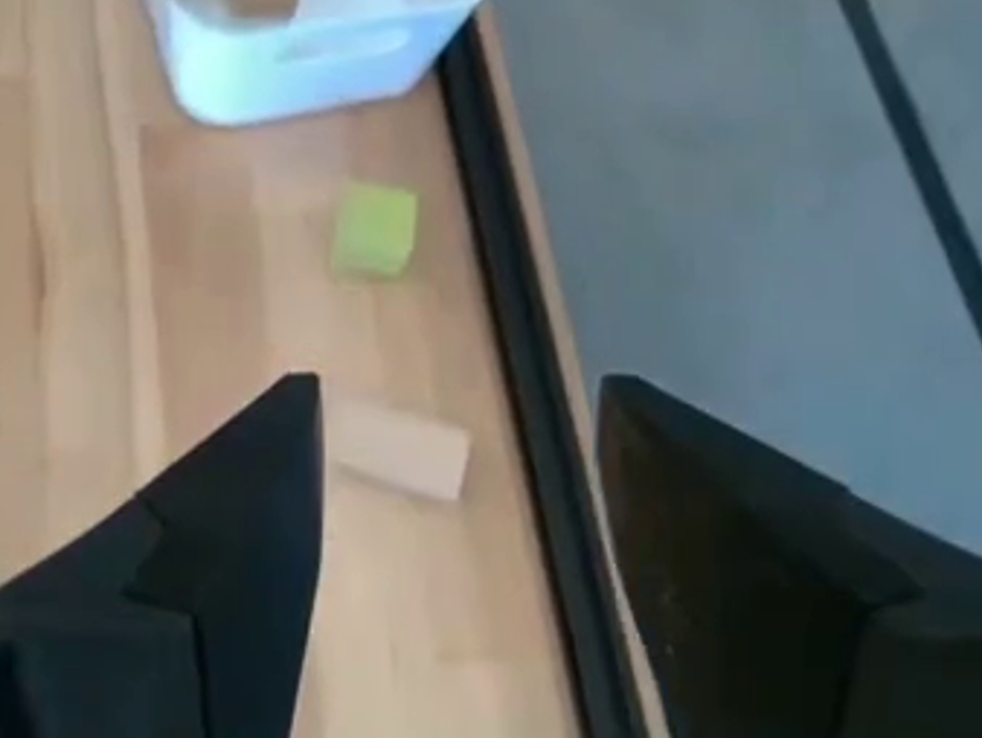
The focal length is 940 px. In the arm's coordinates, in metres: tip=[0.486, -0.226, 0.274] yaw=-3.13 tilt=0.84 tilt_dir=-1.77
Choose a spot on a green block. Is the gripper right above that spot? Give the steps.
Green block: at (376, 228)
Where the gripper would land: (244, 638)
Error right in the image ≈ 0.043 m
Error up in the image ≈ 0.162 m
Image right, in the arm's axes = (cos(yaw), sin(yaw)) = (cos(-3.13), sin(-3.13)) = (-1.000, -0.012)
Image up, in the arm's axes = (-sin(yaw), cos(yaw)) = (0.012, -1.000)
Move = error right × image right + error up × image up = 0.043 × (-1.000, -0.012) + 0.162 × (0.012, -1.000) = (-0.041, -0.163) m
Goal = tip + move = (0.486, -0.226) + (-0.041, -0.163) = (0.445, -0.389) m
Length of the move = √((-0.041)² + (-0.163)²) = 0.168 m
Lined up (within 0.02 m)? 0.168 ≥ 0.02, so no
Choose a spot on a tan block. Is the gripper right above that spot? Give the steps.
Tan block: at (399, 448)
Where the gripper would land: (244, 638)
Error right in the image ≈ 0.058 m
Error up in the image ≈ 0.073 m
Image right, in the arm's axes = (cos(yaw), sin(yaw)) = (cos(-3.13), sin(-3.13)) = (-1.000, -0.012)
Image up, in the arm's axes = (-sin(yaw), cos(yaw)) = (0.012, -1.000)
Move = error right × image right + error up × image up = 0.058 × (-1.000, -0.012) + 0.073 × (0.012, -1.000) = (-0.057, -0.074) m
Goal = tip + move = (0.486, -0.226) + (-0.057, -0.074) = (0.429, -0.300) m
Length of the move = √((-0.057)² + (-0.074)²) = 0.093 m
Lined up (within 0.02 m)? 0.093 ≥ 0.02, so no
